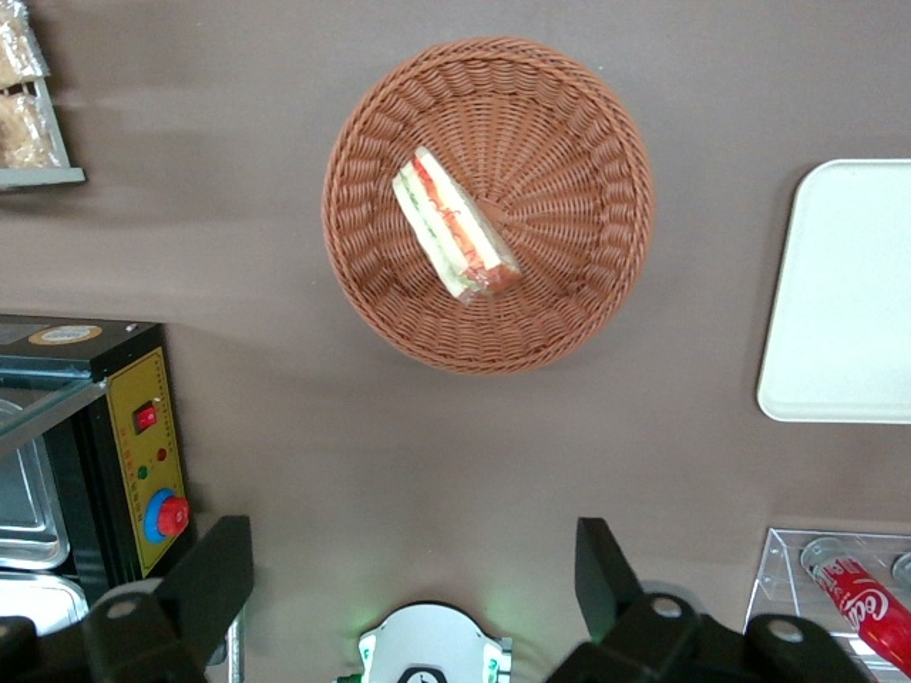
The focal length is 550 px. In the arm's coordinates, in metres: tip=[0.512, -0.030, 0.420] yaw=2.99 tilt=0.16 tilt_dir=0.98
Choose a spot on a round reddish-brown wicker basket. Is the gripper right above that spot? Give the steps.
Round reddish-brown wicker basket: pixel (527, 128)
Going straight down, the gripper lands at: (467, 301)
Gap right in the picture ~ 0.049 m
Gap up in the picture ~ 0.136 m
Picture right, in the arm's axes = (cos(yaw), sin(yaw)) = (cos(2.99), sin(2.99)) = (-0.989, 0.151)
Picture up, in the arm's axes = (-sin(yaw), cos(yaw)) = (-0.151, -0.989)
Move = gap right * picture right + gap up * picture up = 0.049 * (-0.989, 0.151) + 0.136 * (-0.151, -0.989) = (-0.069, -0.127) m
Goal = tip + move = (0.512, -0.030) + (-0.069, -0.127) = (0.443, -0.157) m
Distance to move = sqrt((-0.069)**2 + (-0.127)**2) = 0.145 m
Lined up (within 0.02 m)? 0.145 >= 0.02, so no
